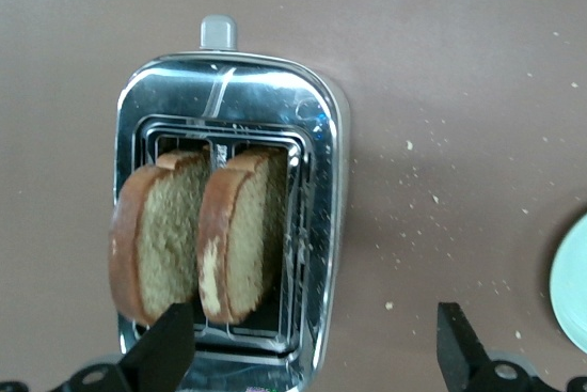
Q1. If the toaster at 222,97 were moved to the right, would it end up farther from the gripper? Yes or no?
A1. No.

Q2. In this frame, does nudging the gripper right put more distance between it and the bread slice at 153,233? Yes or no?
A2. Yes.

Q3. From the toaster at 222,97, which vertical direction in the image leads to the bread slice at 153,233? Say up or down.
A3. Down.

